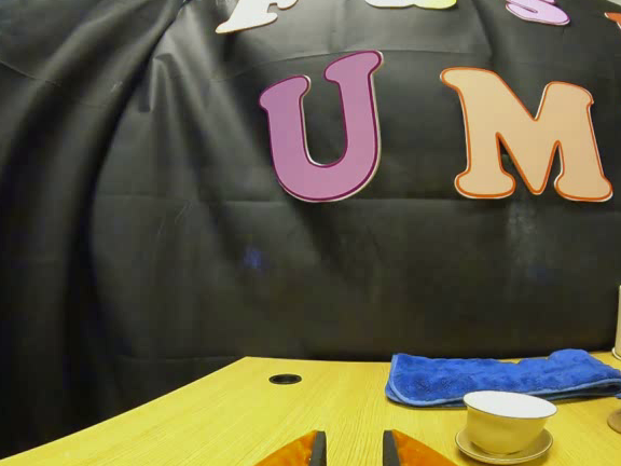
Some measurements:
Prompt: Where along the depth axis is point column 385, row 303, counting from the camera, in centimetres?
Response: 60.0 centimetres

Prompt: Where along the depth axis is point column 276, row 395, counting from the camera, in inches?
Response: 16.9 inches

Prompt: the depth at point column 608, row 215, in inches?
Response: 19.0 inches

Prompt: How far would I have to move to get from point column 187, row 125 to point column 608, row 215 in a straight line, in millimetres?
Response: 907 millimetres

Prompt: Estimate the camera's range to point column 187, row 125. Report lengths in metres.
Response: 0.721 metres

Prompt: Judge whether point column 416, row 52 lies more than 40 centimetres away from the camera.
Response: Yes

